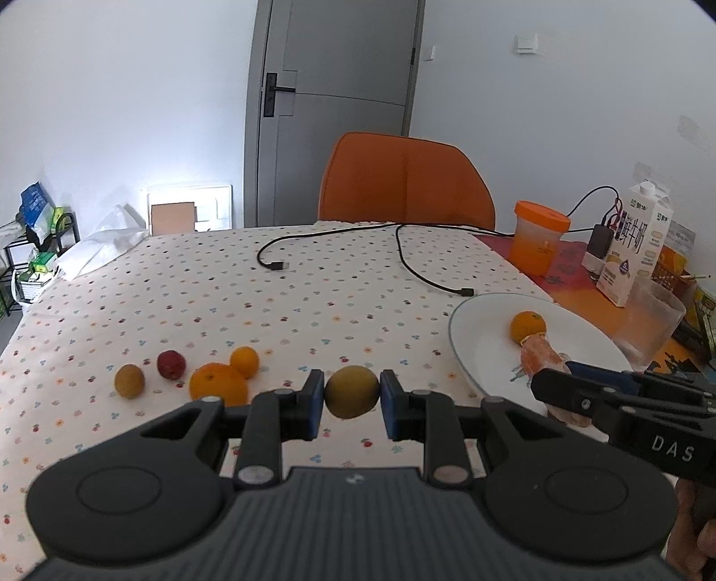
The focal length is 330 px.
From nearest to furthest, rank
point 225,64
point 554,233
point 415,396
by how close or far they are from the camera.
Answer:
point 415,396, point 554,233, point 225,64

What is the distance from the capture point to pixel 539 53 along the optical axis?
2.535 feet

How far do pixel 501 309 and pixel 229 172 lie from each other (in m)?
1.59

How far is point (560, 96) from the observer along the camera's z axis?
764 mm

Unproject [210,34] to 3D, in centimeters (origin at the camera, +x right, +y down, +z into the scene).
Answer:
(-69.1, -126.9, 110.6)

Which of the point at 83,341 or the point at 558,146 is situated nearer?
the point at 83,341

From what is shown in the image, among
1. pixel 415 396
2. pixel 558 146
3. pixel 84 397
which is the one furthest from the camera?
pixel 558 146

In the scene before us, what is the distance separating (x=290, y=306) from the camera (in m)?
0.35

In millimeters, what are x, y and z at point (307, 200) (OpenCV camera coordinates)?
(-257, -530, 1734)

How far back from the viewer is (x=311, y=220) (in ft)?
5.90

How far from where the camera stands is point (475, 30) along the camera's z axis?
3.335ft

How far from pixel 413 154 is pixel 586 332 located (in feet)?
2.16

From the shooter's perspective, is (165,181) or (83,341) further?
(165,181)

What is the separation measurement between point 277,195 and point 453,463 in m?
1.76

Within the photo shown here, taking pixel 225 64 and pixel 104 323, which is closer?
pixel 104 323

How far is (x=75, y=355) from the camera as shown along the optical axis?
23.1cm

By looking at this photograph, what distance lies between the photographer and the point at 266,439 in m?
0.07

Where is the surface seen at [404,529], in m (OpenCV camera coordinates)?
(0.008, 0.038, 0.044)

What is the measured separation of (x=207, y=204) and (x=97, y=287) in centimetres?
138.4

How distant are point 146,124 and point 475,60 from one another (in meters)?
1.55

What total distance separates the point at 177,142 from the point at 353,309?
1.54m

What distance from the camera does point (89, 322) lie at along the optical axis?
0.27m

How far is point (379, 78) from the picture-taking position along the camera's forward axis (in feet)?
4.88
